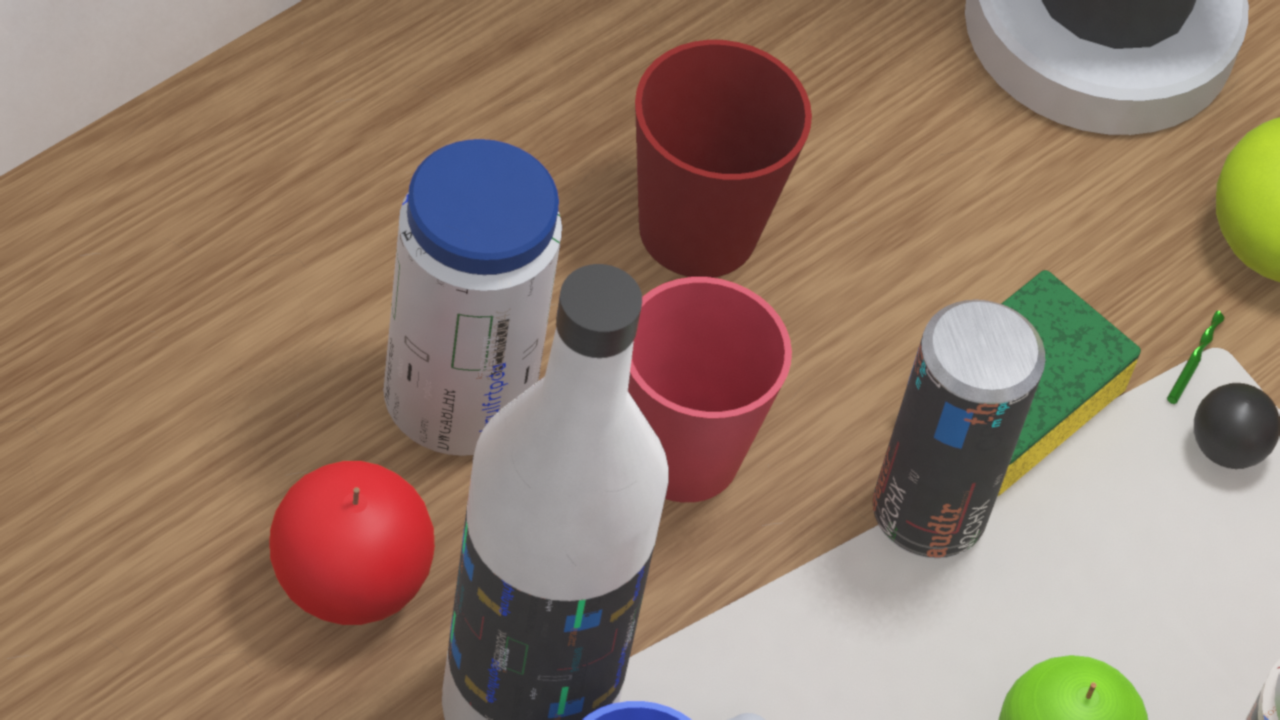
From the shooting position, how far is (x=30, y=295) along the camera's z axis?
1.60 meters

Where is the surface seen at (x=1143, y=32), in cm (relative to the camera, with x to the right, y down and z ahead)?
(24.5, -15.9, 170.8)

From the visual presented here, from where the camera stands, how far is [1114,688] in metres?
1.48

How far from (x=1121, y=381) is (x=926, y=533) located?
0.441 ft

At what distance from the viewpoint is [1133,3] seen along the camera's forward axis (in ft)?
5.54

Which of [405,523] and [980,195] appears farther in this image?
[980,195]

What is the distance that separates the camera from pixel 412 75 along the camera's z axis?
1702mm

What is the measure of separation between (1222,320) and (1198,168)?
0.09 meters

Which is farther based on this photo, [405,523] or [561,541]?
[405,523]

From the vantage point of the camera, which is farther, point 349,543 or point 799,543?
point 799,543

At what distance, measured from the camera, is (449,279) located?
147.0cm

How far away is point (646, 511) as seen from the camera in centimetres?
134.8

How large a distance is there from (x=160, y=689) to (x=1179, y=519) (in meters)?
0.47

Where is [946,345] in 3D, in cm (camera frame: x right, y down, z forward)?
(12.9, -0.6, 148.0)

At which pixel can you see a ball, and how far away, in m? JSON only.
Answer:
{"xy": [1237, 425], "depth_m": 1.594}

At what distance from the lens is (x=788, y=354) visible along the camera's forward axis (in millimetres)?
1527

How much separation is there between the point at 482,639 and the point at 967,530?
25.6 cm

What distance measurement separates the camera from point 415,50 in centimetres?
171.1
